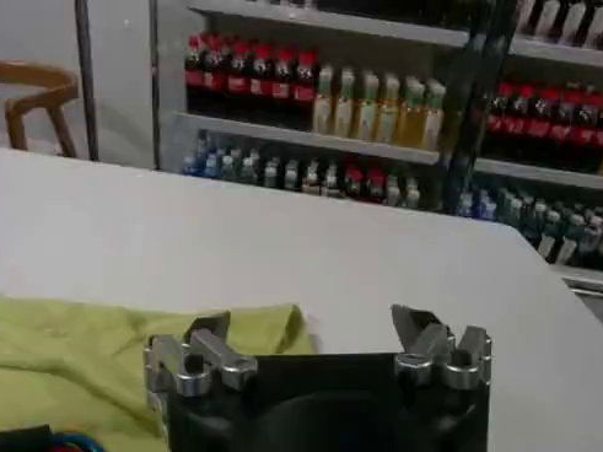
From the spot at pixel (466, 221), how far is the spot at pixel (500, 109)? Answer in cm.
82cm

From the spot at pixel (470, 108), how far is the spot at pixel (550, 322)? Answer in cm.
90cm

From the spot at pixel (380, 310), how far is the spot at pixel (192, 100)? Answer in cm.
120cm

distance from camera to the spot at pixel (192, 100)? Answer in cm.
140cm

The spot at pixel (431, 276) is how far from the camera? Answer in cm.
49cm

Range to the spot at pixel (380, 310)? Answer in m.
0.41m

